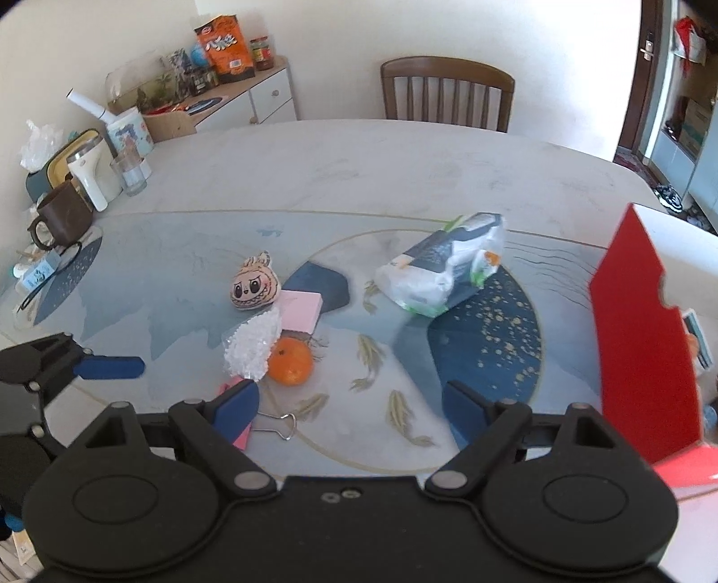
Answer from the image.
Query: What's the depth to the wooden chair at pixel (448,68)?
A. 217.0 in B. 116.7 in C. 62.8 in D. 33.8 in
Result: D
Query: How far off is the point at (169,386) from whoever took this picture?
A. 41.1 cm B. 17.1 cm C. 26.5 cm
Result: C
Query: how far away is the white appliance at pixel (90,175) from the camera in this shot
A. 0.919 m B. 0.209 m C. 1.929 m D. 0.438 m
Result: D
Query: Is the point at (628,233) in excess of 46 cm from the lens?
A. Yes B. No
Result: B
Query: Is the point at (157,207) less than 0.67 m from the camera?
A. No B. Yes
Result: B
